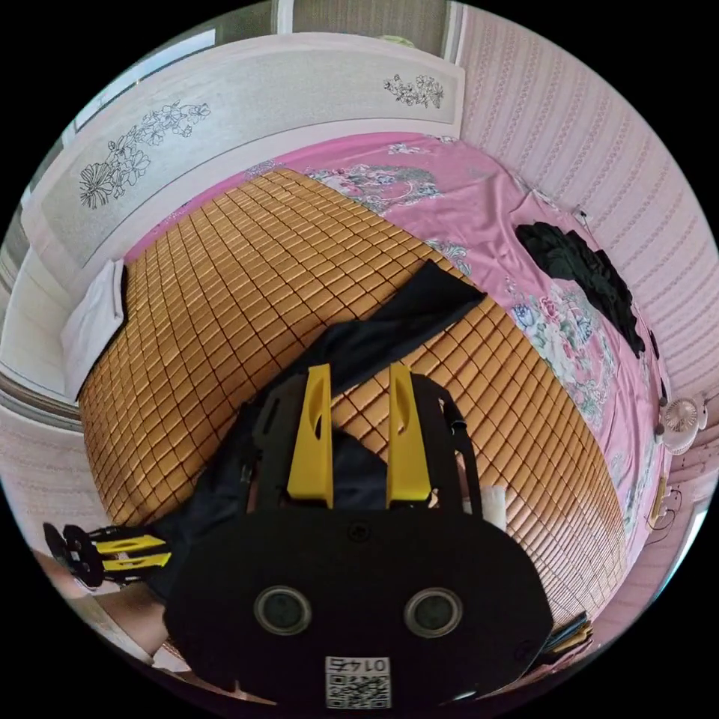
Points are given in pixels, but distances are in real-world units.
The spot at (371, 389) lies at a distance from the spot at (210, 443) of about 244mm.
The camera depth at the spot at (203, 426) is 251mm.
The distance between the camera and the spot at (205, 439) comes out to 246mm.
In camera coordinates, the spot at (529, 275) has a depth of 377mm.
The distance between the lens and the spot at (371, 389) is 278mm.
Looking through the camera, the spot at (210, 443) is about 245mm away.
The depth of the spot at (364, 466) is 240mm.
